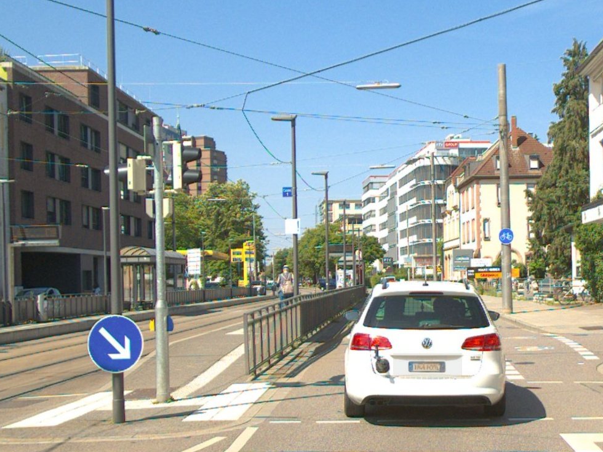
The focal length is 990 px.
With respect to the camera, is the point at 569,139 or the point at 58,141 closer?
the point at 569,139

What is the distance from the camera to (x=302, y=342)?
20.9 metres

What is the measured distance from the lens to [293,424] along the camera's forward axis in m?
10.4

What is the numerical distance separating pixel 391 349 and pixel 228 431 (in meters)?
1.84

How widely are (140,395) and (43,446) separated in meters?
3.93

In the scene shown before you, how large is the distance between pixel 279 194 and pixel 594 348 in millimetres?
7704

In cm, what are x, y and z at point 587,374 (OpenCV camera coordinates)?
(440, 218, 1488)

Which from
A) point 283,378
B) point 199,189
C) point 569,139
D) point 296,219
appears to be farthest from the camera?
point 569,139

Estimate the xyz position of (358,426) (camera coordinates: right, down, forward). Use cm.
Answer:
(58, 195, 1010)

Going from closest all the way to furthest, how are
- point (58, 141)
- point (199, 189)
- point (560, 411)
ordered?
point (560, 411) → point (199, 189) → point (58, 141)

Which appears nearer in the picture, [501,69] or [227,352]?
[227,352]

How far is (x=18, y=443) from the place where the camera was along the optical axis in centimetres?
1004

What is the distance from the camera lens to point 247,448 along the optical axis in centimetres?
890

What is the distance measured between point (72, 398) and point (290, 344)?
18.2 ft

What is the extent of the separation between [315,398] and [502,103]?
2750 cm

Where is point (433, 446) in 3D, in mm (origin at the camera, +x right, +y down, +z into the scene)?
(1200, 1921, 8964)

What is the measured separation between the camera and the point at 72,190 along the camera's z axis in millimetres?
74140

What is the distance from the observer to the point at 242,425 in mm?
10258

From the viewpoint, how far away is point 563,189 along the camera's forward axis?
2459 inches

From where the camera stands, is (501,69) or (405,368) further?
(501,69)

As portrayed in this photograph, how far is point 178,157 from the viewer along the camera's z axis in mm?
13624

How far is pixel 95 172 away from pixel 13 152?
57.8 feet

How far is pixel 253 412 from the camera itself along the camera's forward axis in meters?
11.4
